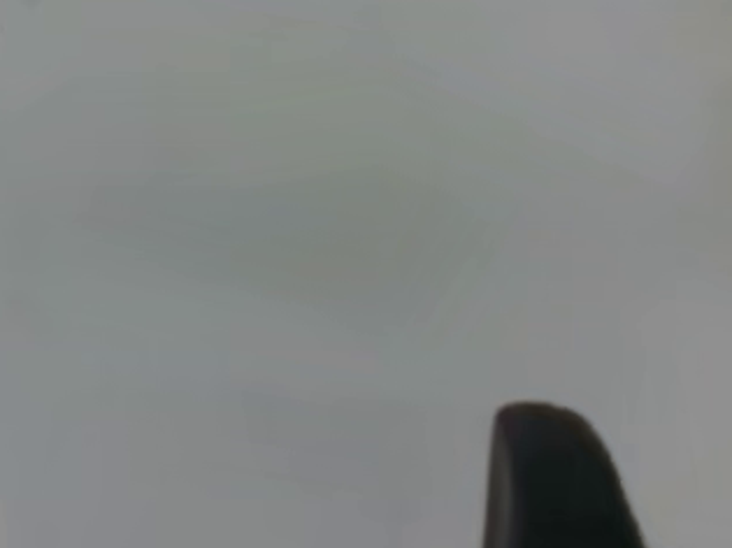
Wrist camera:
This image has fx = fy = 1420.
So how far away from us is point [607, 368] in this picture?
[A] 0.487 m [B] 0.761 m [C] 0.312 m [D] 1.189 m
A
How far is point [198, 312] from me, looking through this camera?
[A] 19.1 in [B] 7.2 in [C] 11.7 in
A
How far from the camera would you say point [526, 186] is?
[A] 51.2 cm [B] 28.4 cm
A
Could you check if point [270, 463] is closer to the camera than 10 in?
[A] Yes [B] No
B
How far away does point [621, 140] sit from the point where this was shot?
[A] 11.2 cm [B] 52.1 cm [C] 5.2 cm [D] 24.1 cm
B
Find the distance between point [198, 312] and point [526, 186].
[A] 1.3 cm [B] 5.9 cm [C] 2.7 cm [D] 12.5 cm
D
